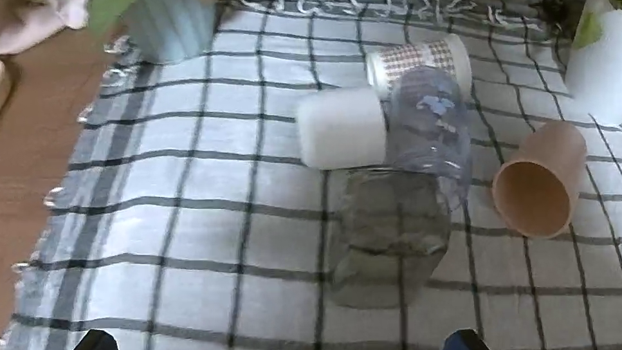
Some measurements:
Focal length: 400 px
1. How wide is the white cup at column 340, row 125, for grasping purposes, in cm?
6.6
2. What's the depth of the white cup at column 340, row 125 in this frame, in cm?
29.1
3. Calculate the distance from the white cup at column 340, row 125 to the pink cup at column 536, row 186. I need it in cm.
18.8
